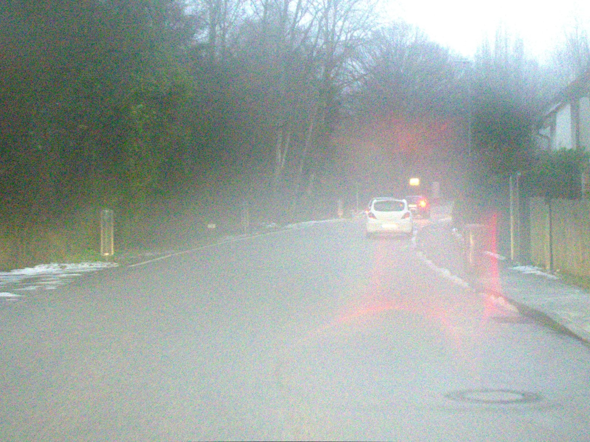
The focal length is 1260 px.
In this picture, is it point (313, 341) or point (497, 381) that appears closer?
point (497, 381)

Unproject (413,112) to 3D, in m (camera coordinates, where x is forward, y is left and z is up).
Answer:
(77.15, -7.24, 6.61)

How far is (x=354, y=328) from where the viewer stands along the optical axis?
14539mm

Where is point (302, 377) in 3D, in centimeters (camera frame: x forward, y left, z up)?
(1073, -6, -132)

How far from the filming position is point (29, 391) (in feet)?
32.0

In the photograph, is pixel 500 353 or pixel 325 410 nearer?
pixel 325 410

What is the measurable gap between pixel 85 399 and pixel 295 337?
4604mm

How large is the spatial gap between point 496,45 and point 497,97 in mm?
5907

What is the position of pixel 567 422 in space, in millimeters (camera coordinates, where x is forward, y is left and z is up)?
(8732, -1880, -1381)

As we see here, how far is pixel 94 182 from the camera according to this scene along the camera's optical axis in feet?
103

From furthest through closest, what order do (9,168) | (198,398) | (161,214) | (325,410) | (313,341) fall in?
(161,214), (9,168), (313,341), (198,398), (325,410)

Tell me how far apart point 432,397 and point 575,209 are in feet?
41.3

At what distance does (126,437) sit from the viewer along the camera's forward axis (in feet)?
26.0

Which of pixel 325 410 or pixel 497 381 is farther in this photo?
pixel 497 381

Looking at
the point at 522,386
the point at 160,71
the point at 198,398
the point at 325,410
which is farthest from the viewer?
the point at 160,71

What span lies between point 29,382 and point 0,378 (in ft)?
1.27

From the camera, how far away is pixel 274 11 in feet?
259

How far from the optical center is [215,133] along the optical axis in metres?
50.5

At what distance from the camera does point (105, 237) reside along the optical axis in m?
32.1

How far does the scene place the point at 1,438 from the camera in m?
7.78

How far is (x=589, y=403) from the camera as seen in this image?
964cm

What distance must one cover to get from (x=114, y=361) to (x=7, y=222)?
15.7m

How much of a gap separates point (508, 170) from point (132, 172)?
10.3 meters
